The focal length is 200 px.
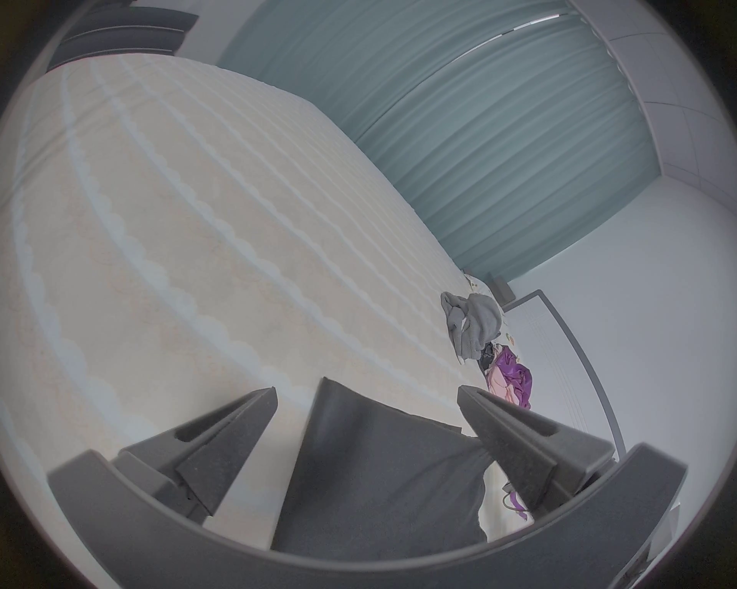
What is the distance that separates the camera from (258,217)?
0.628 ft

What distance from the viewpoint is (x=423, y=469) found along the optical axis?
0.165 metres

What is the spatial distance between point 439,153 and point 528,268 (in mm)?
1217

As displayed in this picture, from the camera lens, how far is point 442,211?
1374 millimetres

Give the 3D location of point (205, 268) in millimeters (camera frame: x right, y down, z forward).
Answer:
(-124, -20, 126)

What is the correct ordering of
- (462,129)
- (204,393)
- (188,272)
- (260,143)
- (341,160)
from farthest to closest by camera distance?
(462,129) > (341,160) > (260,143) > (188,272) > (204,393)

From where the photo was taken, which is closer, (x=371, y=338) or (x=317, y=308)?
(x=317, y=308)

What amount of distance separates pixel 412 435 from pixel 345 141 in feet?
3.522

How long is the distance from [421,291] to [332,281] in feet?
0.897

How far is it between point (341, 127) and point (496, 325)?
1529 millimetres

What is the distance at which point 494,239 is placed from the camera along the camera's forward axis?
1.401 m

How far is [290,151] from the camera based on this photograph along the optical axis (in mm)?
323

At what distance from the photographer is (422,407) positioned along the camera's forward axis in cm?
23.9

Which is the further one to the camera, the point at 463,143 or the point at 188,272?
the point at 463,143

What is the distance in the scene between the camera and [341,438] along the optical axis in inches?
5.13

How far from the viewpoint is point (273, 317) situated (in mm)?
155

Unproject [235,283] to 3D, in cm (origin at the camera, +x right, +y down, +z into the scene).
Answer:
(-10.6, -0.9, 14.1)

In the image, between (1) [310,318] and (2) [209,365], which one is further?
(1) [310,318]

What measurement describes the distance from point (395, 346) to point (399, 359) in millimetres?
18

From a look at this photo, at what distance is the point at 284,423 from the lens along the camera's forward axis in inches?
4.62

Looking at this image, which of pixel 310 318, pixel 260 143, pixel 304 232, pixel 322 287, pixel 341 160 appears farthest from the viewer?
pixel 341 160

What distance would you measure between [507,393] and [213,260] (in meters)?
0.746

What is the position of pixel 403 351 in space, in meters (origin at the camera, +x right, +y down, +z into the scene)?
(0.050, 0.080, 0.272)
